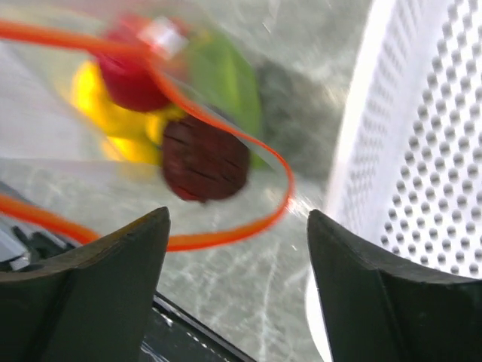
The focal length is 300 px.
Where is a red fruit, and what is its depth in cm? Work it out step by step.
Location: (206, 162)
Opposite edges: (163, 157), (249, 160)
Span in the image = sqrt((249 - 163)^2 + (160 - 157)^2) = 86 px
Real span ≈ 5.7 cm
Distance from the camera = focal length * real span / span in the image = 300 * 5.7 / 86 = 19.9 cm
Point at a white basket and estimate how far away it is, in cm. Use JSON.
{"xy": [405, 186], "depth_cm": 23.8}
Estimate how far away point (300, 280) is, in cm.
29.6
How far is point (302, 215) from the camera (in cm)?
28.7
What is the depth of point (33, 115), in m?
0.49
